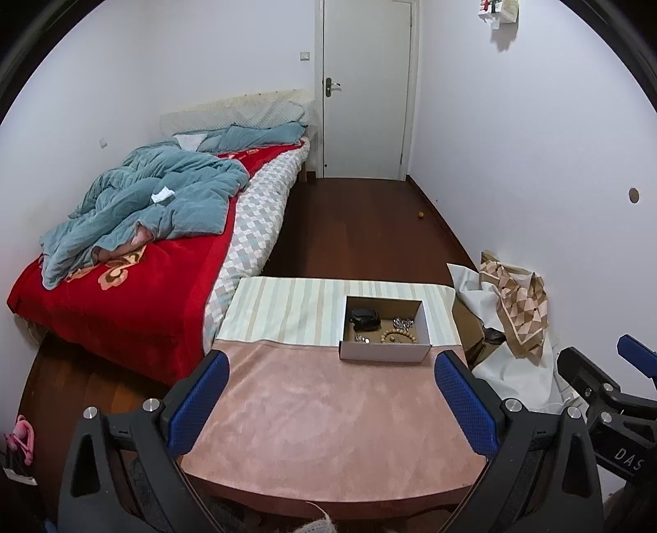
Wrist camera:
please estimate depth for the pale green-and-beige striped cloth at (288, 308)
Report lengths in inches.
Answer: Estimated at 24in.
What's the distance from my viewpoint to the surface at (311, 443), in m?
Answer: The surface at (311, 443) sits about 0.38m away.
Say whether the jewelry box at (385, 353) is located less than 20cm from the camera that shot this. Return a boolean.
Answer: false
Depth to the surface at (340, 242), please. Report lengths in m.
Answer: Maybe 1.61m.
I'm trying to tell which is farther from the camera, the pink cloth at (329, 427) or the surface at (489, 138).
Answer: That would be the surface at (489, 138).
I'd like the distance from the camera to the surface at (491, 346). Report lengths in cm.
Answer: 80cm.
